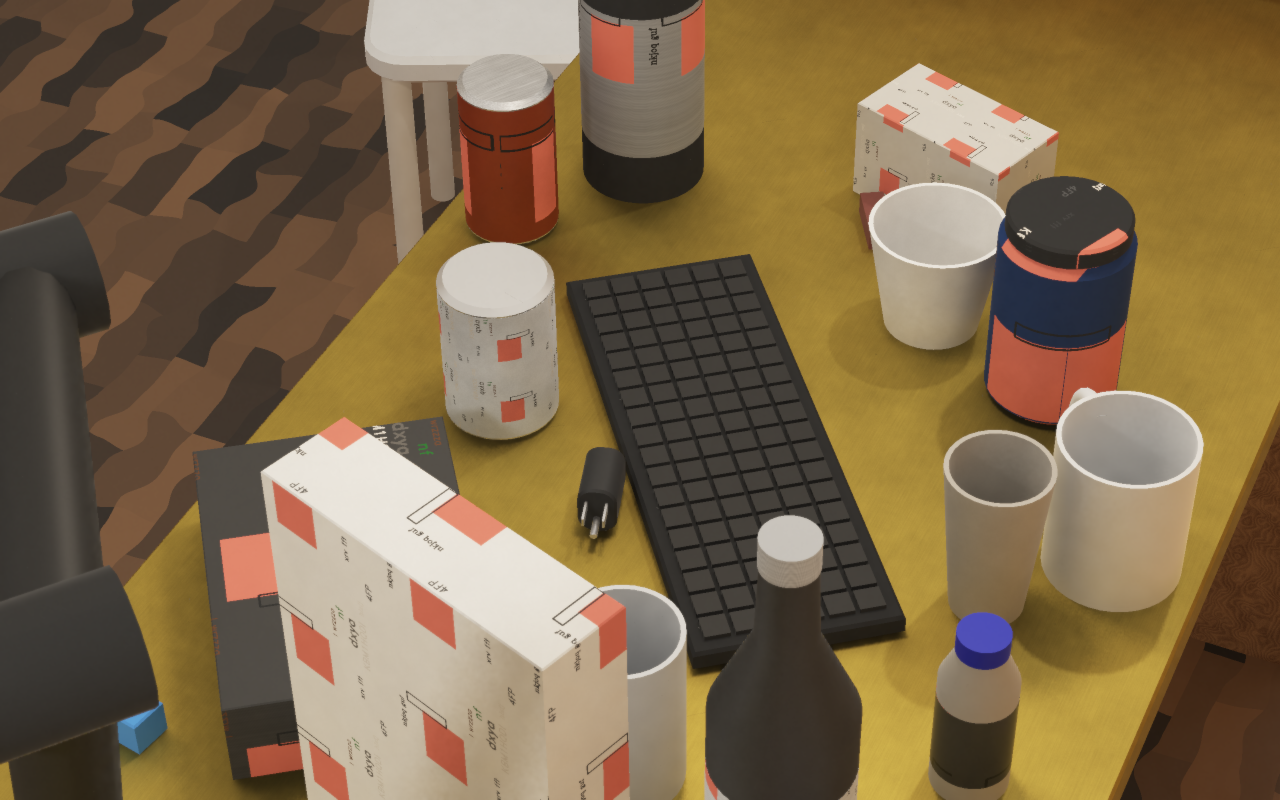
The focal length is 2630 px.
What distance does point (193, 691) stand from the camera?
153.7cm

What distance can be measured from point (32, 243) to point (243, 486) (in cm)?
49.4

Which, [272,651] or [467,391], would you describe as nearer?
[272,651]

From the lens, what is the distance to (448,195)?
10.103 ft

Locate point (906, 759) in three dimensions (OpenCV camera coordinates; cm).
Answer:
(15.1, 20.4, 149.3)

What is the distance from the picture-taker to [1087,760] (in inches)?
58.70

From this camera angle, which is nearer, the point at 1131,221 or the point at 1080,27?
the point at 1131,221

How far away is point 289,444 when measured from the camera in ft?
5.277

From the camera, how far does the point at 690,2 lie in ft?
5.875

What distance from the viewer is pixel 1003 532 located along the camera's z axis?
4.939ft

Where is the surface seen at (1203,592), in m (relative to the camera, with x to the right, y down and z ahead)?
(0.343, 0.117, 1.603)

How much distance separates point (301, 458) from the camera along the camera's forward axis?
125.2 centimetres

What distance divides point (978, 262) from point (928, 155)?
0.141m

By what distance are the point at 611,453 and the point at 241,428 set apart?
122.2cm

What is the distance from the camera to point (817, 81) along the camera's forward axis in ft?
6.549

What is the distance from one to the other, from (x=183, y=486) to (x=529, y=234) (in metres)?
0.987

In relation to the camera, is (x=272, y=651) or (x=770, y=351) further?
(x=770, y=351)

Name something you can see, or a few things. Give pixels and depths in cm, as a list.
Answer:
- can (498, 340): 163.7 cm
- mug (1114, 522): 153.0 cm
